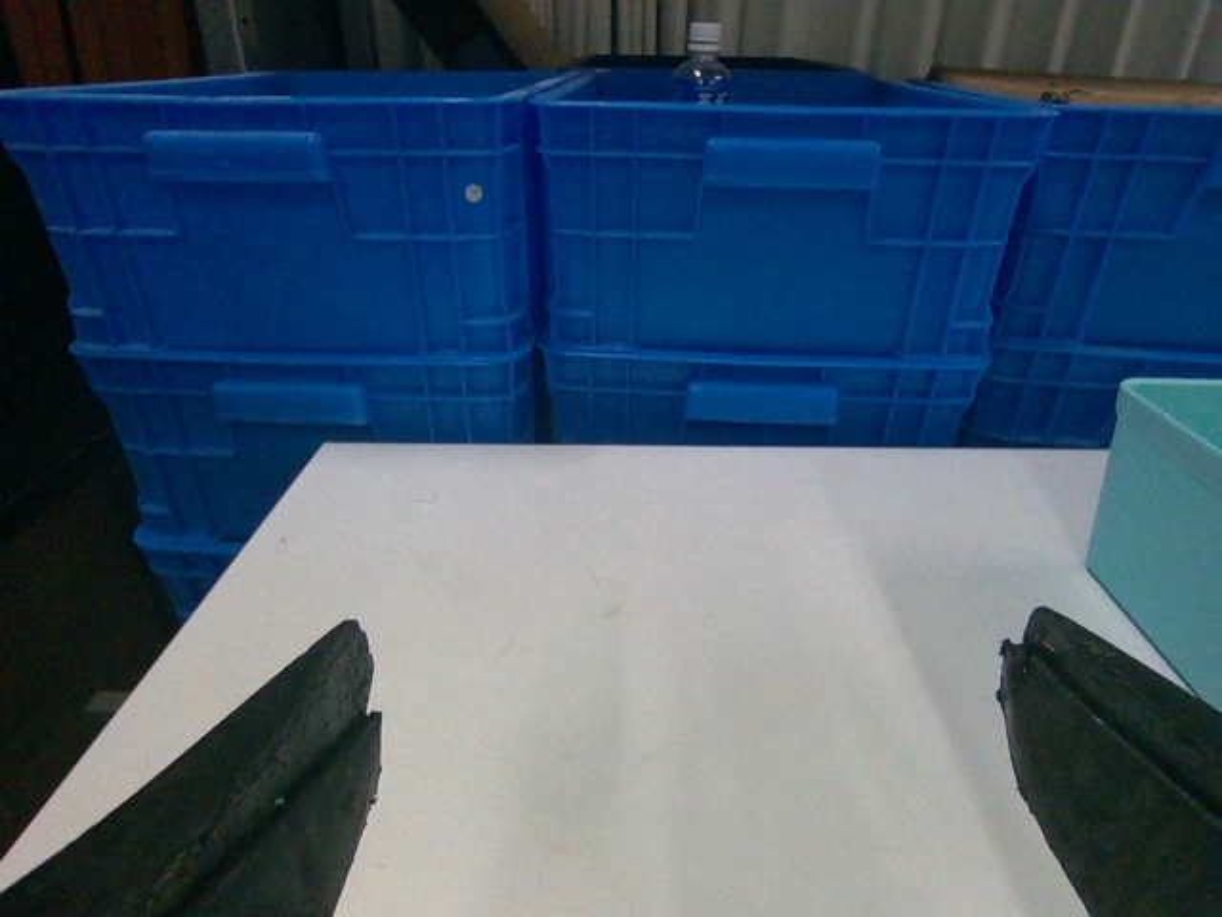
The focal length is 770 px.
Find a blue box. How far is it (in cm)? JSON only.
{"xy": [829, 211], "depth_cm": 48.4}
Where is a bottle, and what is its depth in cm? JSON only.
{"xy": [701, 77], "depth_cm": 75.5}
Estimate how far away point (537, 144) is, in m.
0.48
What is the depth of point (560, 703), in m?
0.33
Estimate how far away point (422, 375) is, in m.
0.52
